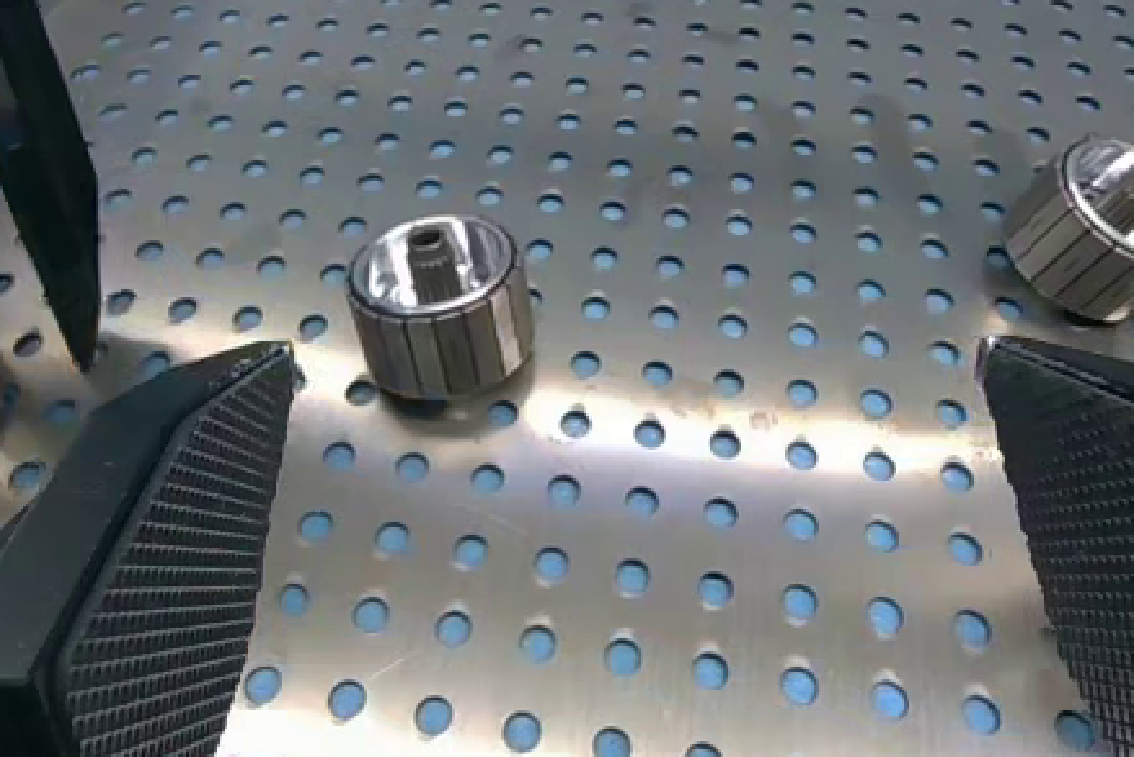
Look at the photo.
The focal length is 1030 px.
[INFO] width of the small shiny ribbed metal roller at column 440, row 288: 1.4 inches
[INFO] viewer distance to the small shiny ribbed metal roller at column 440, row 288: 8.5 inches
